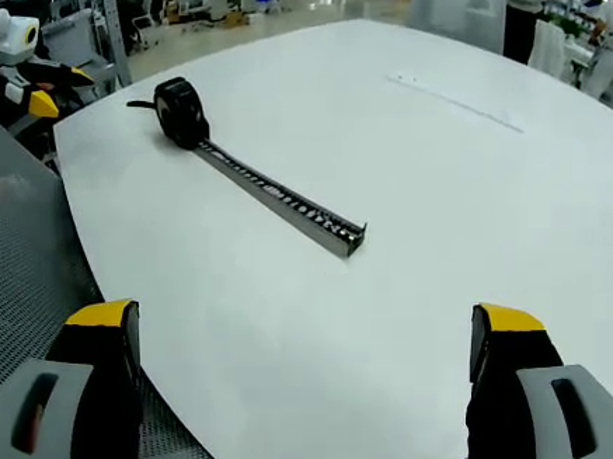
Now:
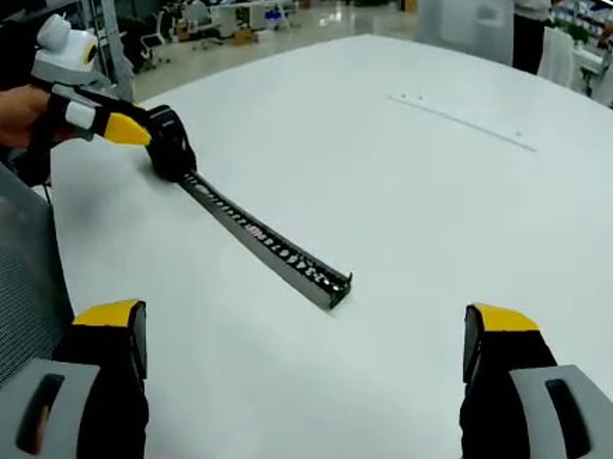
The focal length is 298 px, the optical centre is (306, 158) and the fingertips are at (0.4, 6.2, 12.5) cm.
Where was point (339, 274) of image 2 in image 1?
[355, 226]
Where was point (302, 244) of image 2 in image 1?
[317, 202]
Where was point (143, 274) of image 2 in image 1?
[162, 231]
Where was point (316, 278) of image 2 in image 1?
[333, 230]
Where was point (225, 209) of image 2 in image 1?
[242, 173]
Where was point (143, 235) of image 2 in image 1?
[157, 197]
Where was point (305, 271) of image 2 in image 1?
[322, 224]
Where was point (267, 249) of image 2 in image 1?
[285, 205]
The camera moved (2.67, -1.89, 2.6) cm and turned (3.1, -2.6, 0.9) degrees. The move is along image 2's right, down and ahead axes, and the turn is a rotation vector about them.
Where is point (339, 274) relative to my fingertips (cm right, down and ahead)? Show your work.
In image 1: (355, 226)
Lens distortion: too large to triangulate
Depth by eye: about 21.8 cm
Right of the camera: about 2.6 cm
Down from the camera: about 9.0 cm
From the fingertips = (right, down, depth) - fingertips = (2.6, 9.0, 21.8) - (0.4, 6.2, 12.5) = (2.2, 2.8, 9.3) cm
If I closed now, would that point be between the fingertips? no
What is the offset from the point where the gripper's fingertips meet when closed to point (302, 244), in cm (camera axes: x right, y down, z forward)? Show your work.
In image 1: (317, 202)
Lens distortion: small
Without the rotation = (317, 202) rotated by (-3.1, 2.6, -0.9) degrees = (332, 218)
Parallax in x = 332 - 302 = 30 px
Pixels from centre = 332 - 306 = 26 px
Depth = (focal length * move right - pixels from centre * move ahead) / parallax = (298 * 2.67 - 26 * 2.6) / 30 = (795.66 - 67.6) / 30 = 728.06 / 30 = 24.3 cm
Right of the camera: about -0.4 cm
Down from the camera: about 7.3 cm
From the fingertips = (right, down, depth) - fingertips = (-0.4, 7.3, 24.3) - (0.4, 6.2, 12.5) = (-0.8, 1.1, 11.8) cm
If I closed now, would that point be between the fingertips? no
